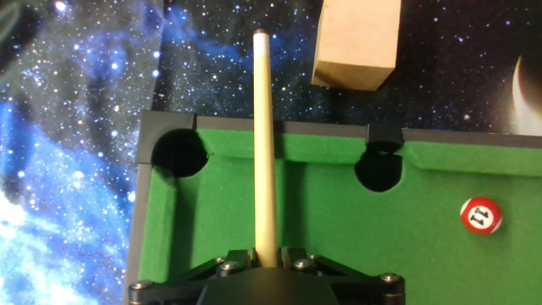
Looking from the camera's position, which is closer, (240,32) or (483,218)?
(483,218)

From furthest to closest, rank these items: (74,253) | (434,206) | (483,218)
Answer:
(74,253) → (434,206) → (483,218)

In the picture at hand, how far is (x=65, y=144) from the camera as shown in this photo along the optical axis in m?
0.34

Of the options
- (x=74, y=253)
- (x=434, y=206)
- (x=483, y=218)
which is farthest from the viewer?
(x=74, y=253)

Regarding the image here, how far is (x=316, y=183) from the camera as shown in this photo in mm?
277

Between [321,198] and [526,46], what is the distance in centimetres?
24.1

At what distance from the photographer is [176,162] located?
0.28 m

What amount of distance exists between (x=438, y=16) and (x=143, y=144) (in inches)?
10.98

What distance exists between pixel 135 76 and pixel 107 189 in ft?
0.34

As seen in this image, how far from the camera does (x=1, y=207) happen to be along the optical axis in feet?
1.07

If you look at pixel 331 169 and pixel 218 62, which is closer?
pixel 331 169

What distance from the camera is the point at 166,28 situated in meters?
0.35

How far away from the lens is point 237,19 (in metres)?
0.35

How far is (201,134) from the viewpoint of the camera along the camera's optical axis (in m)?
0.27

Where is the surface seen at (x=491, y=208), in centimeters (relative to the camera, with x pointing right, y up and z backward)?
(14.2, -3.9, -25.1)

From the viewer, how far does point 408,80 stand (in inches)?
13.40

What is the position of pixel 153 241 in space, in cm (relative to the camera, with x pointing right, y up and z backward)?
(-8.0, -6.2, -25.5)

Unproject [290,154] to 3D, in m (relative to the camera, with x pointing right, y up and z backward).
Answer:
(0.011, -0.004, -0.263)

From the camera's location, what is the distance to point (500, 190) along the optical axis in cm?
27.5

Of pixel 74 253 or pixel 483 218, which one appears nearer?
pixel 483 218

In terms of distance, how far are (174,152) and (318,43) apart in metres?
0.14

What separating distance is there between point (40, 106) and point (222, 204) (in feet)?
0.65

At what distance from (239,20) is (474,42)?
8.38 inches
